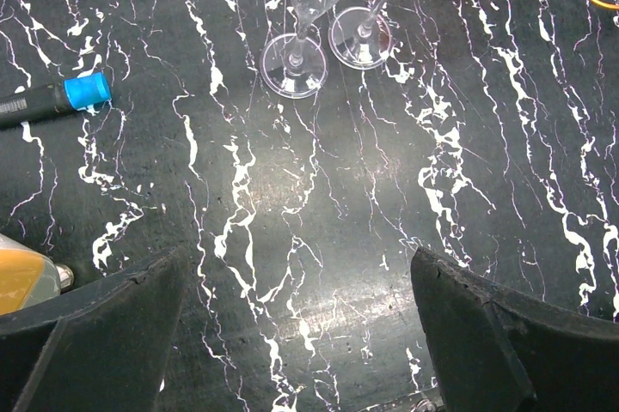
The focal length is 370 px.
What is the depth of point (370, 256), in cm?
36.8
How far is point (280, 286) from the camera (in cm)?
35.4
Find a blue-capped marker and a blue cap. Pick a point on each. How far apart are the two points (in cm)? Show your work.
Blue-capped marker: pixel (49, 100), depth ≈ 32.5 cm
Blue cap: pixel (87, 89), depth ≈ 32.9 cm
Difference across the image ≈ 3.3 cm
Depth difference = 32.9 - 32.5 = 0.4 cm
Straight-line distance = √(difference across the image² + depth difference²) = √(3.3² + 0.4²) = 3.3 cm
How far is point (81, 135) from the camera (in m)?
0.341
